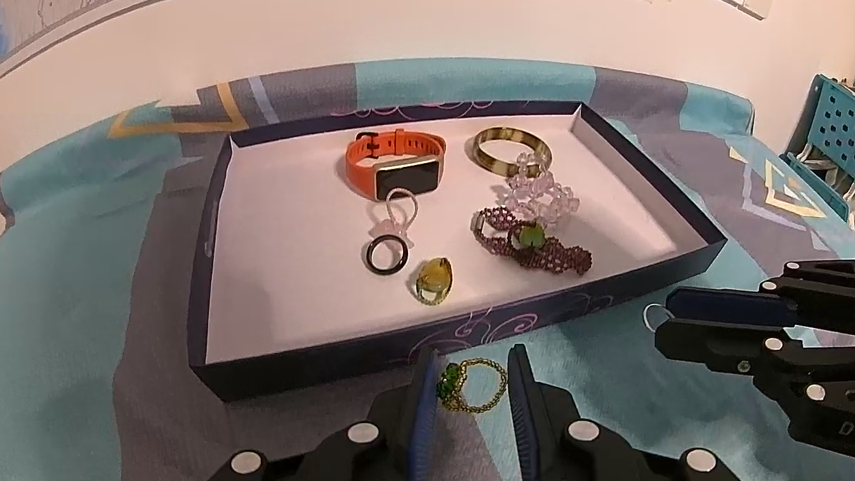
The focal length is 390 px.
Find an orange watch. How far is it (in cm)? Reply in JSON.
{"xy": [398, 164], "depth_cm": 22.5}
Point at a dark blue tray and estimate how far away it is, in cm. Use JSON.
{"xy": [341, 355], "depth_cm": 14.3}
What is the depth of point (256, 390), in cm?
13.9
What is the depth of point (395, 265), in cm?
20.4
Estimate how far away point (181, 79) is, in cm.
24.5
